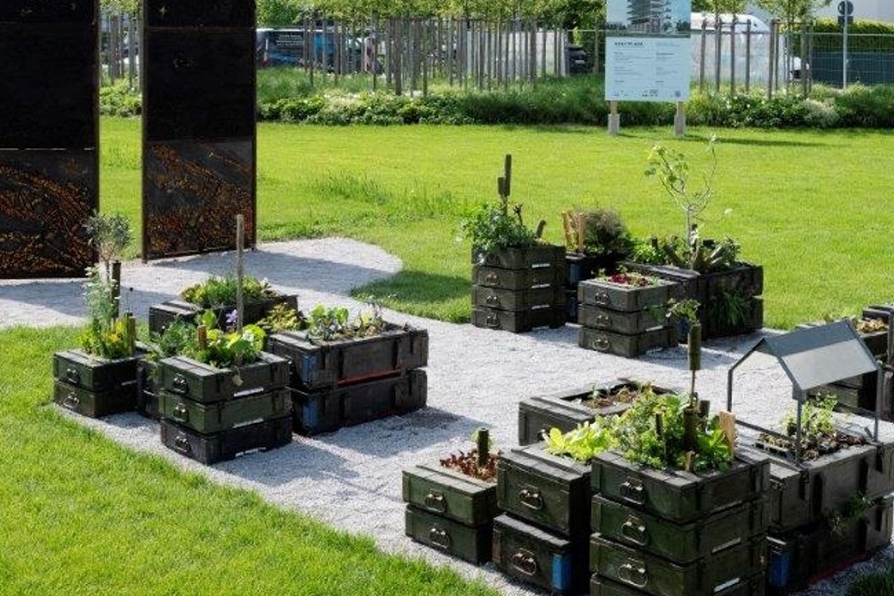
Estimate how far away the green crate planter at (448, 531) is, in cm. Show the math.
Opposite edges: (404, 525), (491, 547)
Physical size ≈ 41.8 cm
Size in the image = sqrt((491 - 404)^2 + (547 - 525)^2) = 90 px
Focal length ≈ 1630 px
Distance = focal length * physical size / size in the image = 1630 * 41.8 / 90 = 757.0 cm
